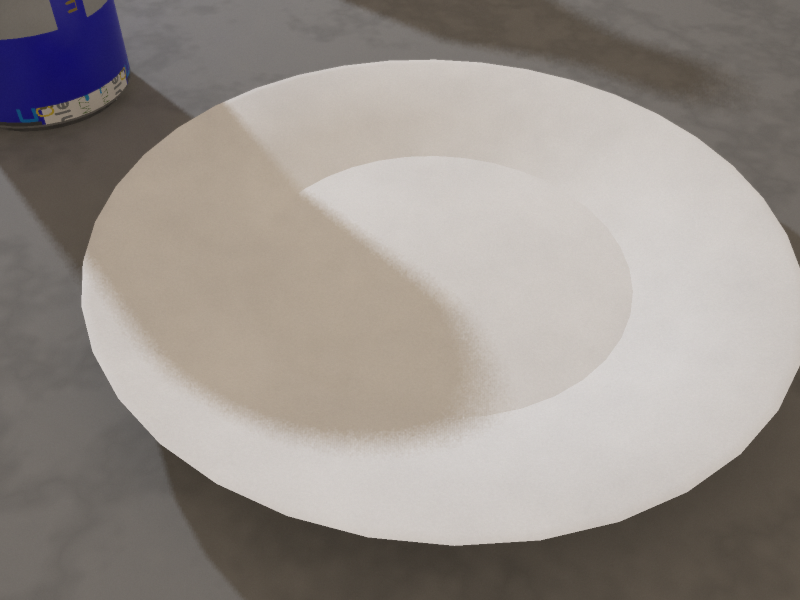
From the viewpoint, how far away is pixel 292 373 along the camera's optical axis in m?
0.24

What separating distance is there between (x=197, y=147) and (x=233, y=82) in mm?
81

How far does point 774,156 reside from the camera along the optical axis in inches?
13.21

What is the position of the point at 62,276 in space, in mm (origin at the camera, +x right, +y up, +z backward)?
(-116, 8, -277)

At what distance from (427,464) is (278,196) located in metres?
0.13

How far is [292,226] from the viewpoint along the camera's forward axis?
292 millimetres

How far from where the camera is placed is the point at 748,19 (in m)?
0.43

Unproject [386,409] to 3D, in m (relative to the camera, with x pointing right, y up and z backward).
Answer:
(-0.004, -0.032, -0.233)

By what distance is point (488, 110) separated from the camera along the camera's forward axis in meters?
0.33

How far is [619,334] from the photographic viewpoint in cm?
25.6

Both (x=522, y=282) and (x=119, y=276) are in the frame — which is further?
(x=522, y=282)

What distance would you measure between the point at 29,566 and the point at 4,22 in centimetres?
20.7

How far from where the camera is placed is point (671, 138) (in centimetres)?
31.0

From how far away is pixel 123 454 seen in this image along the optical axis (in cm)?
22.6

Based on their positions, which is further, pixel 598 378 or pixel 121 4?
pixel 121 4

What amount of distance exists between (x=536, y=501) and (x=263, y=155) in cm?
17.7

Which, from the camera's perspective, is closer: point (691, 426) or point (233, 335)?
point (691, 426)
